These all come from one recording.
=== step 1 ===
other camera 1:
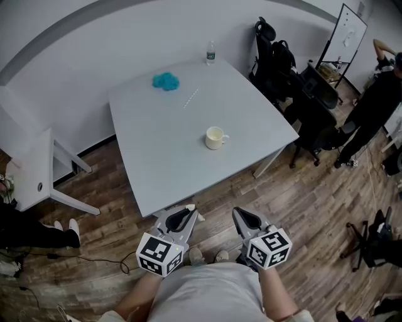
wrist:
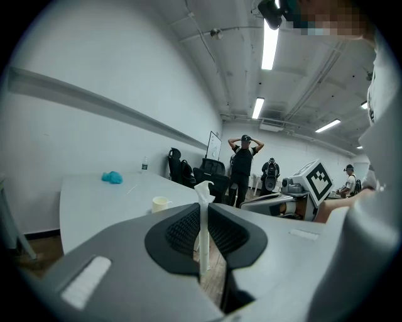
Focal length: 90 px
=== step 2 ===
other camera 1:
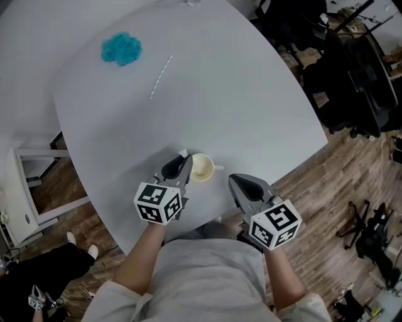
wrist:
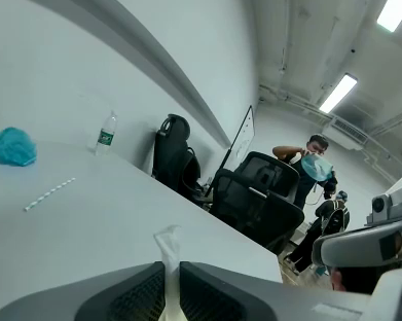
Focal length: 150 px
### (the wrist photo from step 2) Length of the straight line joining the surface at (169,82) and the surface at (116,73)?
0.53 meters

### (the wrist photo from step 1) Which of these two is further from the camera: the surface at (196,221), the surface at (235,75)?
the surface at (235,75)

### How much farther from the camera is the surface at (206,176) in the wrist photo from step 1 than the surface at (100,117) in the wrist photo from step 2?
0.33 meters

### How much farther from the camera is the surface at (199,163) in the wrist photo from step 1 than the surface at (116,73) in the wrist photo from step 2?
2.55 meters

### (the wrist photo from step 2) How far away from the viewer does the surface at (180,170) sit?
1.13 meters

